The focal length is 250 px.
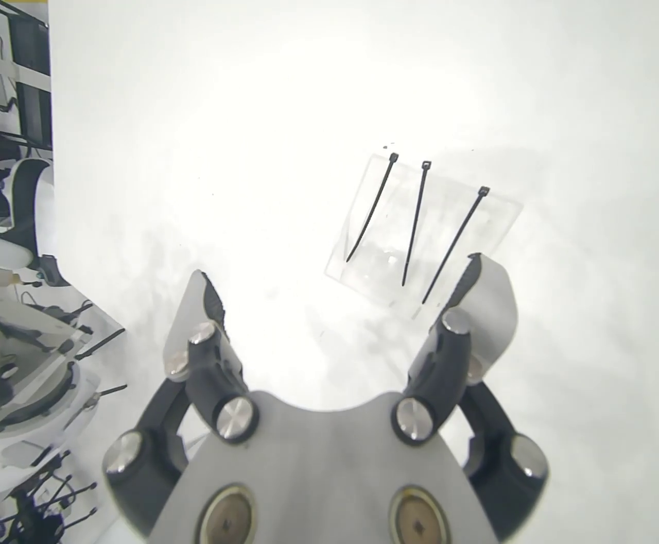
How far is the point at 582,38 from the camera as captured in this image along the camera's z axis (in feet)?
0.420

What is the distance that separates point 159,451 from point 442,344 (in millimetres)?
89

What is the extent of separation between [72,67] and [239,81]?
35.1 centimetres

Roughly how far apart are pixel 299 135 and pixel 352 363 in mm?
220

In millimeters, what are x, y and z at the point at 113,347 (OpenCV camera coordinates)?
(-1762, 704, 1844)

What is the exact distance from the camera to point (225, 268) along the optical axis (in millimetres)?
275

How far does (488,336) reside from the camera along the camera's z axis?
8.0cm

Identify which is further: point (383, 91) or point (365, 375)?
point (365, 375)

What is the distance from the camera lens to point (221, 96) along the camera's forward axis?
0.237m

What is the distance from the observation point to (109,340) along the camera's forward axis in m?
1.809

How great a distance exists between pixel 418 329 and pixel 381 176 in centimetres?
13.1

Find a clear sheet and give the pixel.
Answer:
(495,217)

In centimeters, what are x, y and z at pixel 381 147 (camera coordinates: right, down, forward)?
(4.0, -8.9, 18.3)

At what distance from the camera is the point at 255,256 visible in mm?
253

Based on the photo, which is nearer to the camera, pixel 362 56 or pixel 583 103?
pixel 583 103

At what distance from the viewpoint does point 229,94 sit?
9.17 inches

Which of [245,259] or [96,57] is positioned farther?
[96,57]

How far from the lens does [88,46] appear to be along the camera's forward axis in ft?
1.060
